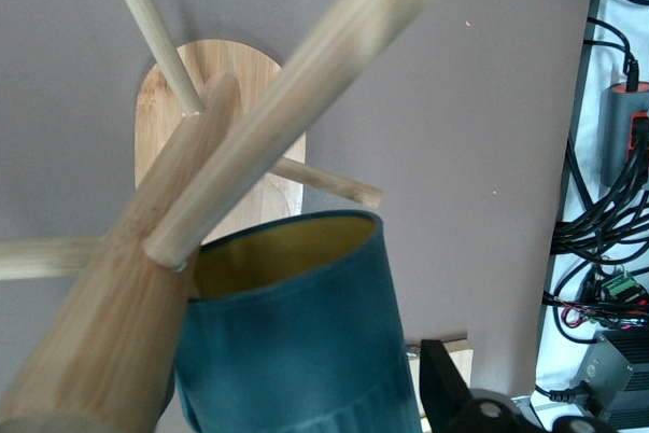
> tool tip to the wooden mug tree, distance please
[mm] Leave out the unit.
108
